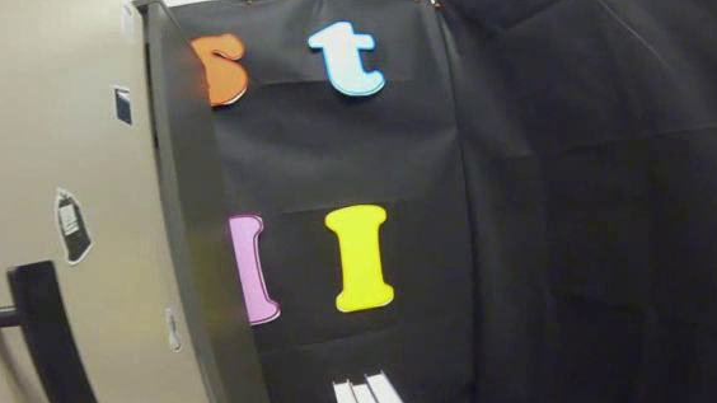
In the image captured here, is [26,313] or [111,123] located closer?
[26,313]

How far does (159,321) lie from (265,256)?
619 mm

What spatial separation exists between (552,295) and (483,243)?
0.26 metres

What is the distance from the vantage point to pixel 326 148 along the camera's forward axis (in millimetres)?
986

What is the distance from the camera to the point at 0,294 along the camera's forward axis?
126 mm

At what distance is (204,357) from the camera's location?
1.298 ft

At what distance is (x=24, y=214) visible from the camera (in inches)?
6.36

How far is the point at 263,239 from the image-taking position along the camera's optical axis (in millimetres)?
939

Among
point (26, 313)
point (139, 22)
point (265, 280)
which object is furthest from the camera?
point (265, 280)

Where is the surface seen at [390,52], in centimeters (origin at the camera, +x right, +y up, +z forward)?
(9.9, 46.4, 105.1)

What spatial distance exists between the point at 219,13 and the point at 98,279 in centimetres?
99.7

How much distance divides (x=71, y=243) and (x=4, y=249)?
2.74 inches

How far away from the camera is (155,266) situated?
0.35 metres

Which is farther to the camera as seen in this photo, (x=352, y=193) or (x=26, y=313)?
(x=352, y=193)

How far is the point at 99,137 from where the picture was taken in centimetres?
27.3

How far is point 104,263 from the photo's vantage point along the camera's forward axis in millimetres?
246

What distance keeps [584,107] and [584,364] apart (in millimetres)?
564

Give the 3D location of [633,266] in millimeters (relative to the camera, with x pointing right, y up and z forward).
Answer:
(482, -109, 578)

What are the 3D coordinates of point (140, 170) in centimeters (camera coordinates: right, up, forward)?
(-21.1, 3.8, 35.6)

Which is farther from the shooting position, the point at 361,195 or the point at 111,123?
the point at 361,195

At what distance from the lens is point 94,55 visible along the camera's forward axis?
27.4 cm

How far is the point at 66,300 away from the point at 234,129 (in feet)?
2.66

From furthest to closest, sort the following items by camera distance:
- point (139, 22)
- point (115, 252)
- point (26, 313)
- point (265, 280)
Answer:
point (265, 280), point (139, 22), point (115, 252), point (26, 313)
